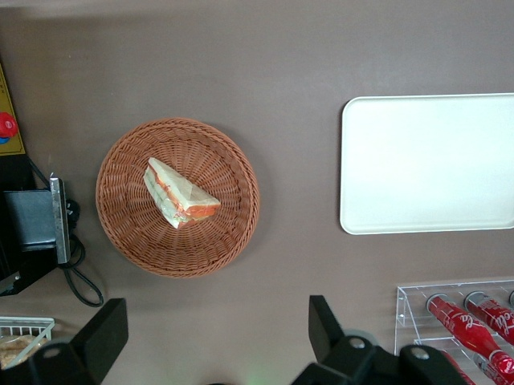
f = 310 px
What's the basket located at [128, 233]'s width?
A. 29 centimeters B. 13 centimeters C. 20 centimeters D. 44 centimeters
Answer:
A
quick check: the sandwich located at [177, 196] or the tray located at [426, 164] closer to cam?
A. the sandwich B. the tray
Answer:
A
